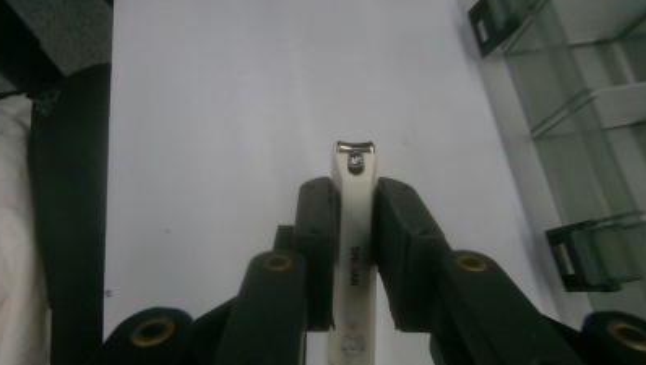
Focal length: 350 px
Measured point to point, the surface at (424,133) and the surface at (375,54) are 0.05 meters apart.
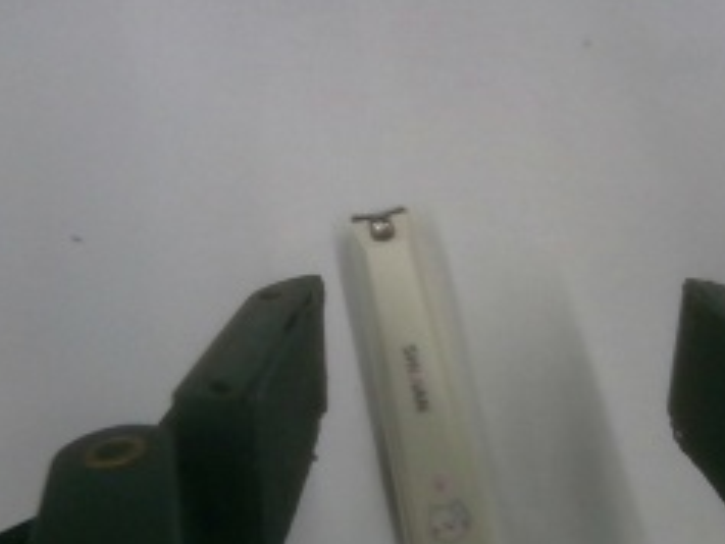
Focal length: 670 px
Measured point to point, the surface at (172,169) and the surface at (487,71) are 0.07 meters apart.
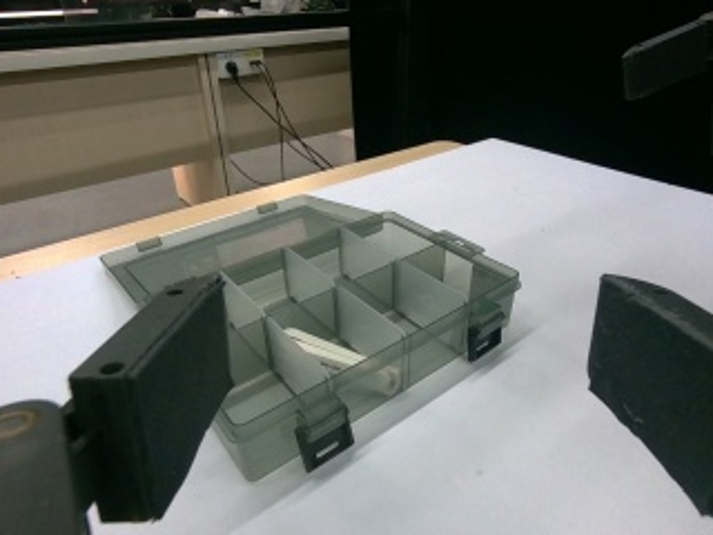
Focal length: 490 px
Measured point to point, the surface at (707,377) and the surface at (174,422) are 0.08 meters apart.
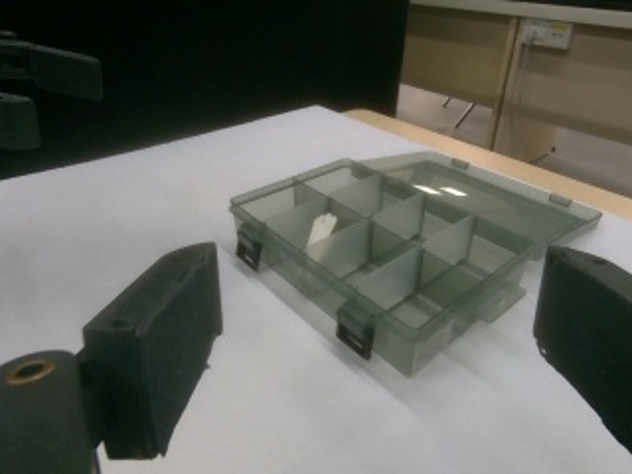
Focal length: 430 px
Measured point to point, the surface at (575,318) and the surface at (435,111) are 2.66 meters apart.
